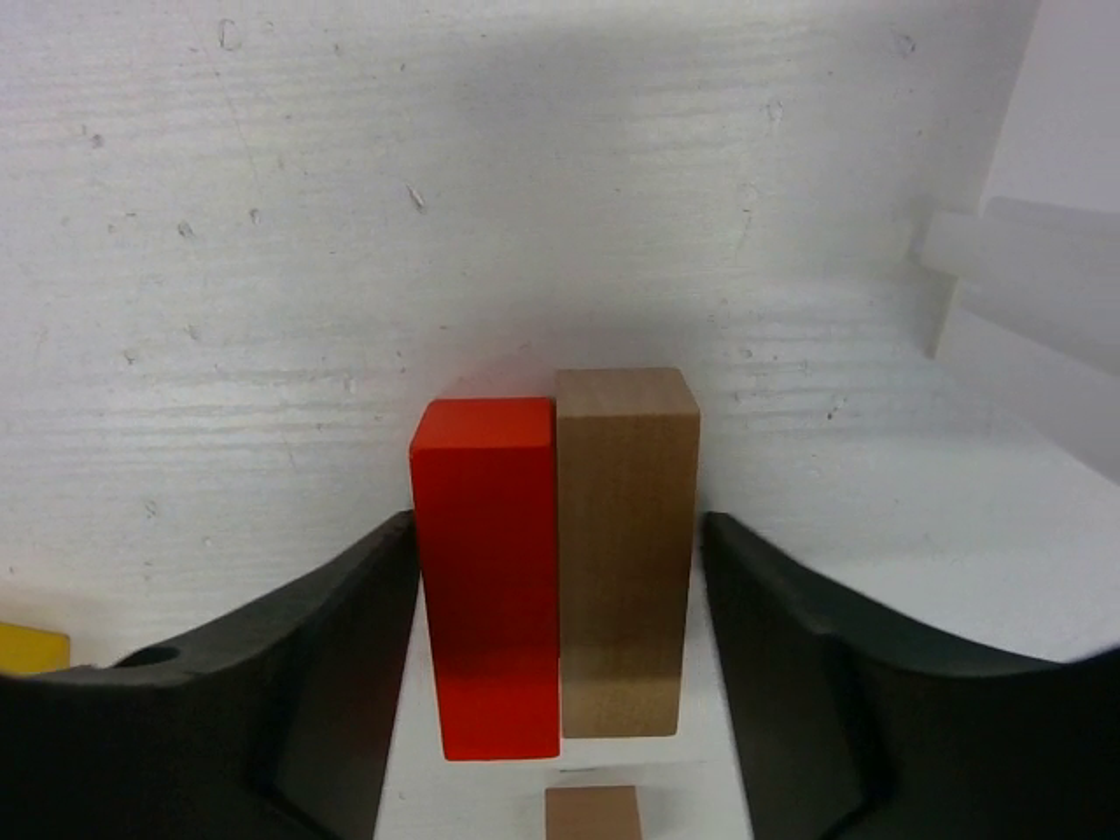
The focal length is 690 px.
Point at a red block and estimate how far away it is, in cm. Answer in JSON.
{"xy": [483, 462], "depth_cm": 11.9}
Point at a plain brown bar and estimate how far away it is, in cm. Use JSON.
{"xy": [627, 424], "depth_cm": 11.6}
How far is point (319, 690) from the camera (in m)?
0.086
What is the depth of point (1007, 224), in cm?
10.4
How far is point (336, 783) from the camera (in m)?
0.093
